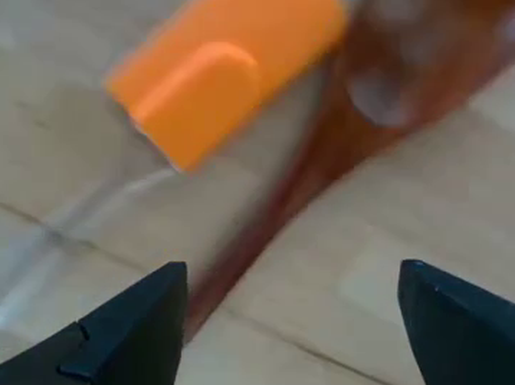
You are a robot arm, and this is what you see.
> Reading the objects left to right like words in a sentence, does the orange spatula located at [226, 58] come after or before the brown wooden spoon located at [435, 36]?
Before.
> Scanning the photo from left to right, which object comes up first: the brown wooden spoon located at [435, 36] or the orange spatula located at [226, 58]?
The orange spatula.
